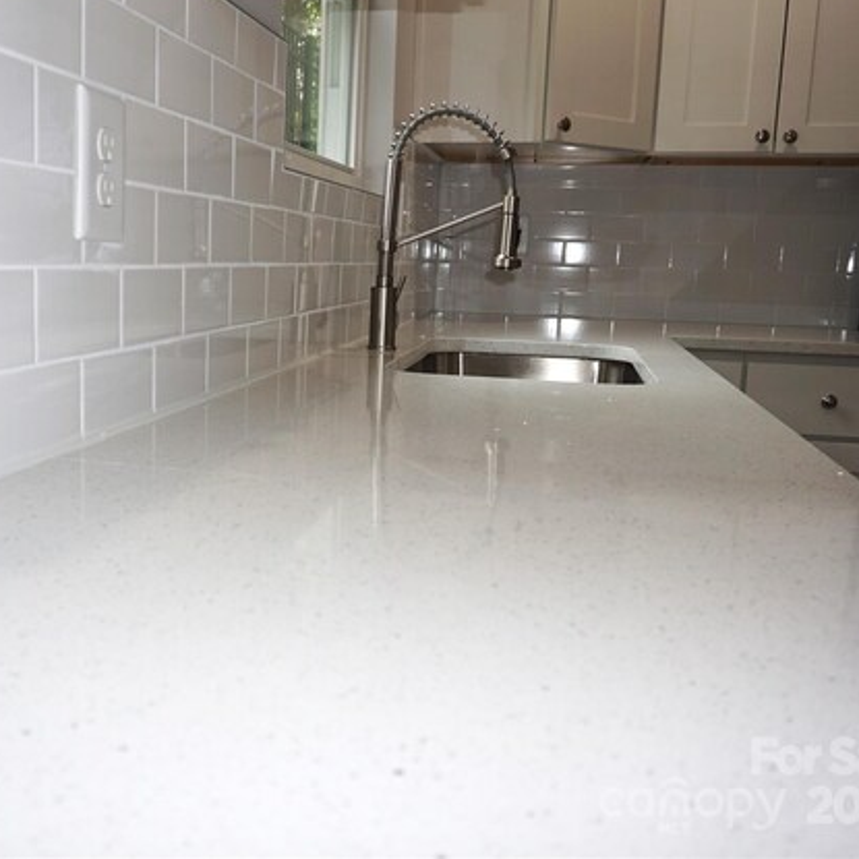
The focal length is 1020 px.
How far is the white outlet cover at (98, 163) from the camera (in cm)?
93.3
